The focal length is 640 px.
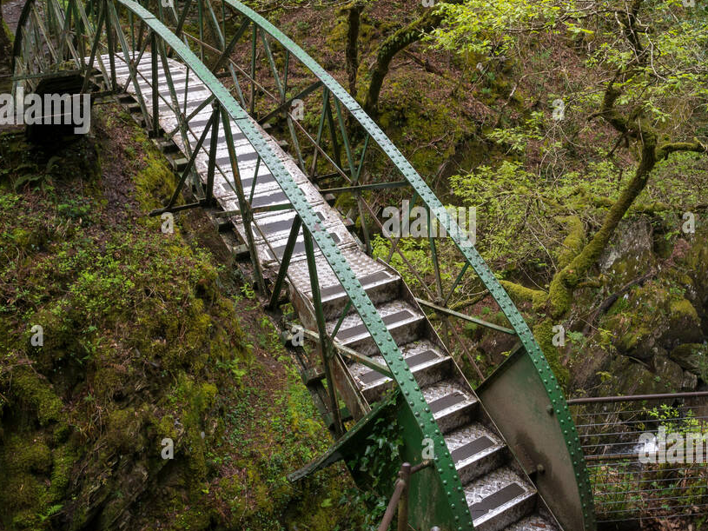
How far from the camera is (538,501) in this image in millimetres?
5235

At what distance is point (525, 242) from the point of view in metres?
10.5

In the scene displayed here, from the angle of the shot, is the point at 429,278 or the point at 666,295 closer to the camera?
the point at 429,278

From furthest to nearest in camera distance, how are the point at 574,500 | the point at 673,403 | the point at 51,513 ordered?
the point at 673,403, the point at 51,513, the point at 574,500

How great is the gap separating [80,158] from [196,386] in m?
4.68

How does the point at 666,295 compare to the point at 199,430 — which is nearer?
the point at 199,430

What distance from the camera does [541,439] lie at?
5.27 metres

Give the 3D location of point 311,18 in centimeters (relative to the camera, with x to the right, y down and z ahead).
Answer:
(-106, -646, 1687)

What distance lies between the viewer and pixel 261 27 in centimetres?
720

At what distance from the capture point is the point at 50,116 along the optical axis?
10.4 m

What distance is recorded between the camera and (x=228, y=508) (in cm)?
902

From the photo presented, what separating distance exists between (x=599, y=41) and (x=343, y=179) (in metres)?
8.80

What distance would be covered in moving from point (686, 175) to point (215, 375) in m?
8.69

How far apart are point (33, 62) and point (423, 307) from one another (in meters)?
8.64

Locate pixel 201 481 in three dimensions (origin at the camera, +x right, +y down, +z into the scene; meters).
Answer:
(-2.07, 2.98, 9.07)

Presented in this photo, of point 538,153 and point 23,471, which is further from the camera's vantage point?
point 538,153

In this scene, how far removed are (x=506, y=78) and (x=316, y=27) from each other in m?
5.20

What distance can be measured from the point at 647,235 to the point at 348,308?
9.56 meters

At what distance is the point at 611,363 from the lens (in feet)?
39.2

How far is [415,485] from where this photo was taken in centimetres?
474

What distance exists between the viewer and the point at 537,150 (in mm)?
13856

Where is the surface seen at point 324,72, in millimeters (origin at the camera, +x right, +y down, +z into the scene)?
(-294, -2046, 6817)

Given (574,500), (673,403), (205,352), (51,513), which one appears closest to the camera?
(574,500)
